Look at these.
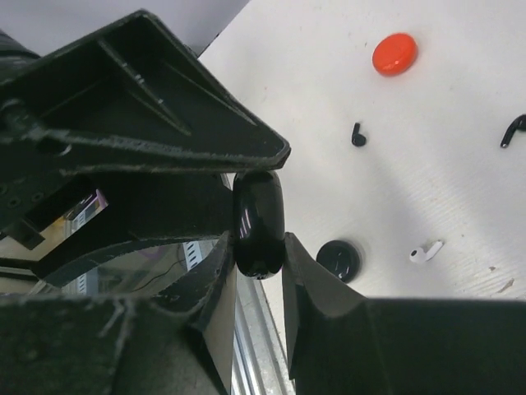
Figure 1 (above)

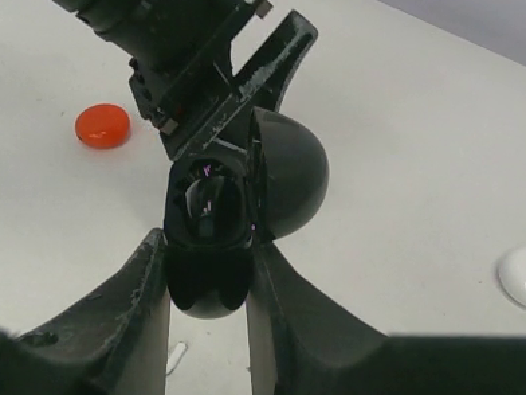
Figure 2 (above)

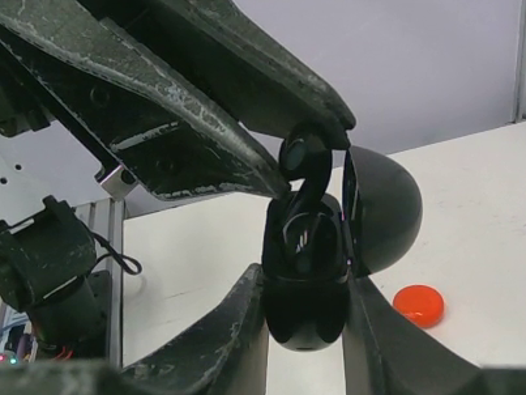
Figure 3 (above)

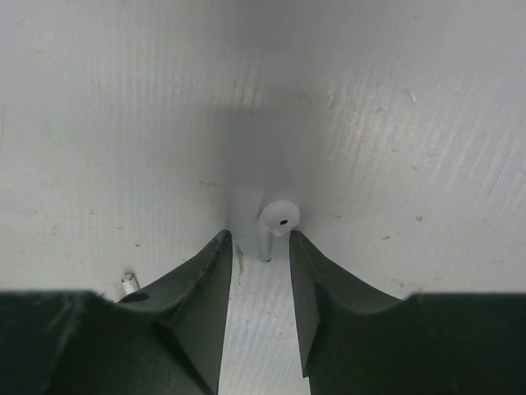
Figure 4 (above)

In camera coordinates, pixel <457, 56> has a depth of 4.7 inches.
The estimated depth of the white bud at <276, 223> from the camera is 5.9 inches.
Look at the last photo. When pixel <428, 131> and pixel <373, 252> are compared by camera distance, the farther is pixel <373, 252>.
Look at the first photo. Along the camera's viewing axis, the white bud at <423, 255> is 11.9 inches out.
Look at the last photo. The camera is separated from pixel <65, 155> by 5.7 inches.
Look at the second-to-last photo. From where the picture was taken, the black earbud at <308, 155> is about 4.8 inches away.
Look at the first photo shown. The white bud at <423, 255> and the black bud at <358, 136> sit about 6.1 inches from each other.
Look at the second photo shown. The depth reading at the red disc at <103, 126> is 17.6 inches.
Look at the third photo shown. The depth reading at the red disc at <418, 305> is 18.5 inches.
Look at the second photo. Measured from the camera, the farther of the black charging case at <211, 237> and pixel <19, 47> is pixel <19, 47>.
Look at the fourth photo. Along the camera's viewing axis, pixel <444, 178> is 5.4 inches out.
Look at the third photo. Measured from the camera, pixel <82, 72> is 6.6 inches away.
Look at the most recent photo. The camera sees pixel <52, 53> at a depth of 5.1 inches.
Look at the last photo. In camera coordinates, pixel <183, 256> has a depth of 6.3 inches.
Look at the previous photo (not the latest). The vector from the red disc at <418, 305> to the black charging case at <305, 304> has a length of 15.2 inches.
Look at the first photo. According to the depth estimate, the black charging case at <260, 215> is 4.7 inches from the camera.
